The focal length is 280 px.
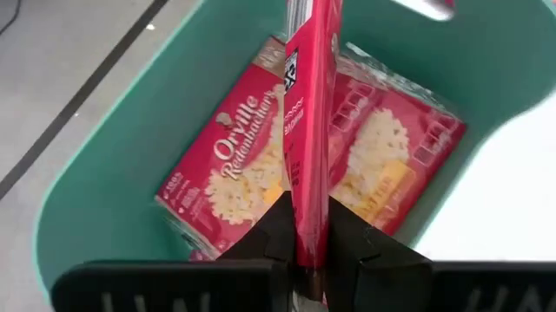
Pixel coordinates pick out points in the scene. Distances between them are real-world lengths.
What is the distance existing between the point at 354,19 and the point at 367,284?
0.226m

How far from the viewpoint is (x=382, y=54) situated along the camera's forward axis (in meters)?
0.237

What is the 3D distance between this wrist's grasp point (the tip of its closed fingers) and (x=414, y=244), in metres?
0.098

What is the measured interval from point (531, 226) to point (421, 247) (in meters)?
0.085

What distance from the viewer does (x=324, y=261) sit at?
7.8 centimetres

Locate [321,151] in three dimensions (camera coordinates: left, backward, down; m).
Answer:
(-0.012, -0.081, -0.002)

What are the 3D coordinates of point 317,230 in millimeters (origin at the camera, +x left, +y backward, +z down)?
(-10, -76, 19)

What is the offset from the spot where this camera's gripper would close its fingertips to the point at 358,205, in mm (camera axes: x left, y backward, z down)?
(-45, -87, 14)

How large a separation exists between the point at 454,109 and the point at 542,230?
0.117 meters

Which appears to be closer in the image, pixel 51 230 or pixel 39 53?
pixel 51 230

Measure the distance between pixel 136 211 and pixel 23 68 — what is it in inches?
73.10

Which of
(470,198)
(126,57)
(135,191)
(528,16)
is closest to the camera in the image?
(528,16)

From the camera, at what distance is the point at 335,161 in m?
0.201

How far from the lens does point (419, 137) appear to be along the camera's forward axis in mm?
198

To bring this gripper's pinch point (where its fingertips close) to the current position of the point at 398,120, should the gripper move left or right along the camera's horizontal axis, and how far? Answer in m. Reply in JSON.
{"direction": "right", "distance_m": 0.075}

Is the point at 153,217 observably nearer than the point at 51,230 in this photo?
No

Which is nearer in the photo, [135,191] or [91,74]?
[135,191]

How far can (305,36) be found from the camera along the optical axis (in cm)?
9.5

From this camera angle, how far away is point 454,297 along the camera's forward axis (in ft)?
0.117

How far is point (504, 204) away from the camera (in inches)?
8.84

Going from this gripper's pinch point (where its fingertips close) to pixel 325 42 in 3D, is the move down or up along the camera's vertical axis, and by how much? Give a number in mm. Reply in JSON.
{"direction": "up", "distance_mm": 56}

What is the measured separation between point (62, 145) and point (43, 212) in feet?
4.833

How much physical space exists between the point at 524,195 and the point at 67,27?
6.506 ft

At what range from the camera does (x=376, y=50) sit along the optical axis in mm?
240

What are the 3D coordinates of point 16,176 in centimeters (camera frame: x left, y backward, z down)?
(123.9, -131.1, 8.2)

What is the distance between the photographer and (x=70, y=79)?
1401mm

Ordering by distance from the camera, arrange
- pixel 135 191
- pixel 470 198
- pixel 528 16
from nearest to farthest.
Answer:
pixel 528 16, pixel 135 191, pixel 470 198
